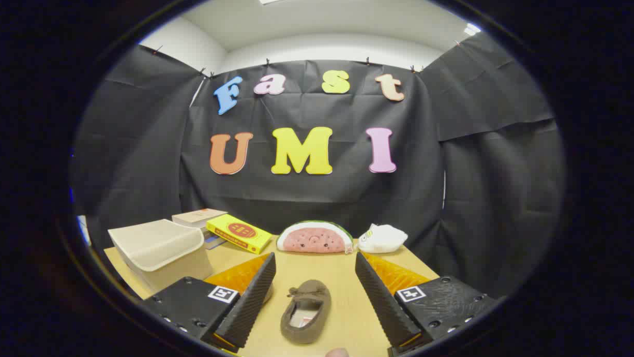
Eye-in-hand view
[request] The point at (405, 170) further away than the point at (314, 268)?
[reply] yes
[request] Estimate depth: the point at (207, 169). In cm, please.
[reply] Its depth is about 96.8 centimetres.
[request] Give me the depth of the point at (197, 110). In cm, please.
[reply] I'd say 95.0 centimetres.
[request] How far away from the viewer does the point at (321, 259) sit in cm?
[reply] 54.1 centimetres from the camera.
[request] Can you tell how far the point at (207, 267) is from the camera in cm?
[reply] Maybe 33.3 centimetres.
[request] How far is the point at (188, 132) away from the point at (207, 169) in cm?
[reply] I'd say 40.2 centimetres.
